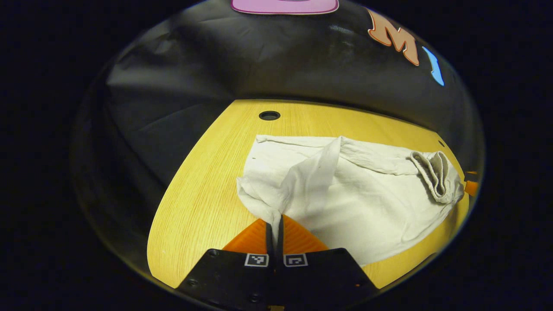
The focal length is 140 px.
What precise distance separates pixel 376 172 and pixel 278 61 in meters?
0.371

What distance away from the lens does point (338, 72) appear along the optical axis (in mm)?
301

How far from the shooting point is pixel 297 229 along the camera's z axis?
106mm

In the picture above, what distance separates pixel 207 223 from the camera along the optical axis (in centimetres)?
13.1

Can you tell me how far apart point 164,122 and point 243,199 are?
1.560ft

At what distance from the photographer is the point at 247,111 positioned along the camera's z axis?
36.5 centimetres

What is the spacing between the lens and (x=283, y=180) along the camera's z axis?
17.7cm

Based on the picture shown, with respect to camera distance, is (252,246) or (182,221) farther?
(182,221)

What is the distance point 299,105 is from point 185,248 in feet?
1.512

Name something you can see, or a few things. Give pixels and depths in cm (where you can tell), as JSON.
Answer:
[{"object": "yellow wooden table", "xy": [203, 185], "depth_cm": 17.4}, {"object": "trousers", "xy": [369, 196], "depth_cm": 15.2}, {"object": "gathered elastic waist", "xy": [436, 177]}]

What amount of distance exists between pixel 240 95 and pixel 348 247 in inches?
19.26

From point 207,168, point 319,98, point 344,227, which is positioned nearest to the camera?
point 344,227

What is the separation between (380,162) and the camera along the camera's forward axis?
203 millimetres

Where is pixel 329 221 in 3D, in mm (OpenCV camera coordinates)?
(60, 82, 133)

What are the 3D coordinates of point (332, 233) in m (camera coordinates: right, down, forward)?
(0.062, 0.095, 0.122)

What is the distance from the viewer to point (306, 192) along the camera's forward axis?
0.532ft

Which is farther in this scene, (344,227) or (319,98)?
(319,98)

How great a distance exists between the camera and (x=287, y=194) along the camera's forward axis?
0.160 m
